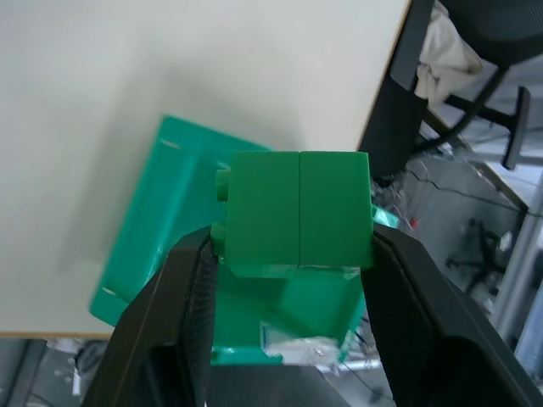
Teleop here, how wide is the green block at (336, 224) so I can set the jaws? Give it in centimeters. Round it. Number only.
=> 2
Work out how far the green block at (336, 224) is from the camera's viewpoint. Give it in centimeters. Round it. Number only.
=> 9
